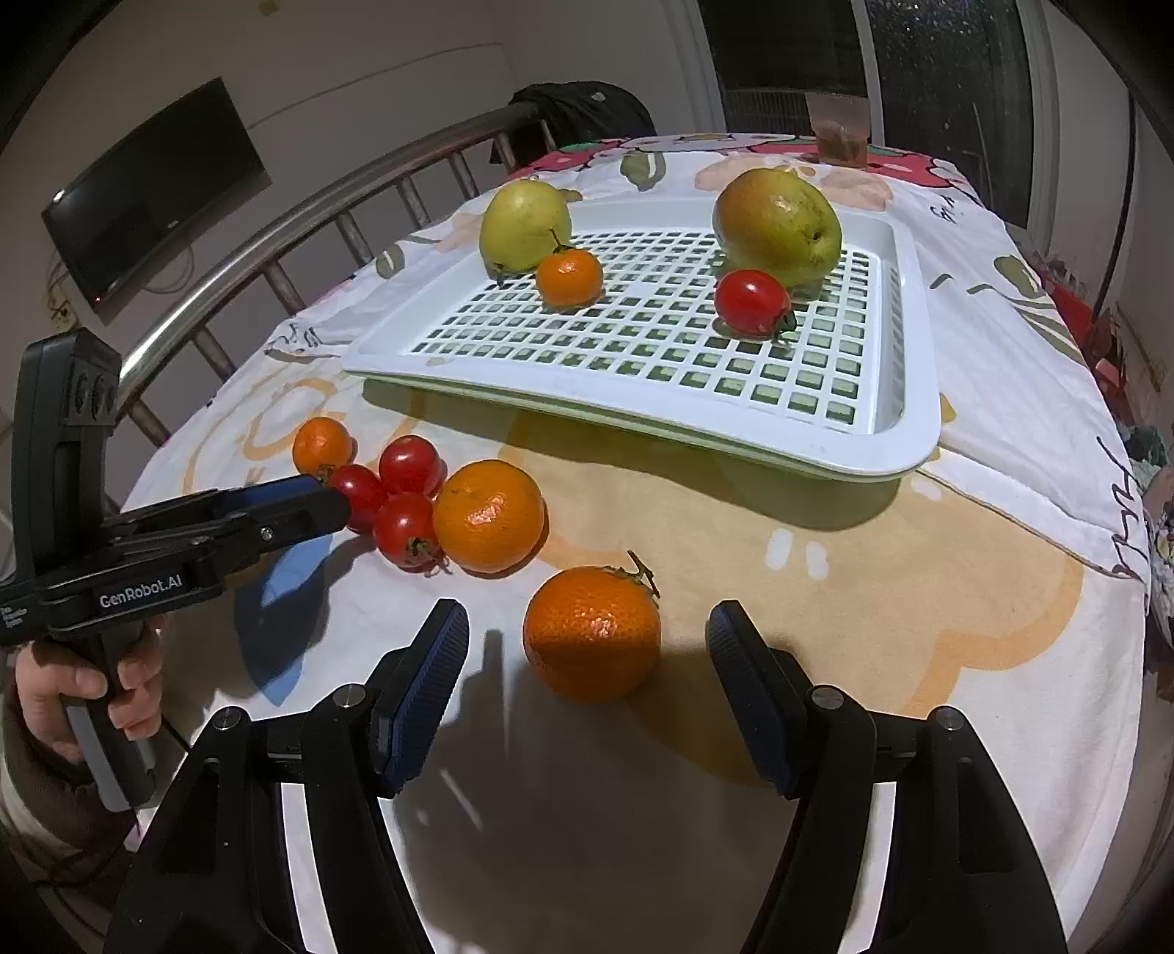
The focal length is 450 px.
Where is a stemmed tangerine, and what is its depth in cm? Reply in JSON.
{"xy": [593, 633], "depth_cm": 10.9}
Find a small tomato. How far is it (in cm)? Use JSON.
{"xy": [753, 303], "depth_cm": 17.4}
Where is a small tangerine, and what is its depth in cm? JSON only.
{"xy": [569, 277], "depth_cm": 23.1}
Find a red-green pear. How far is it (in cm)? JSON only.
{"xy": [778, 224], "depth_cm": 17.2}
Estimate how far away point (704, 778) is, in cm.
10.2
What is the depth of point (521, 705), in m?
0.129
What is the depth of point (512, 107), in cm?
69.0
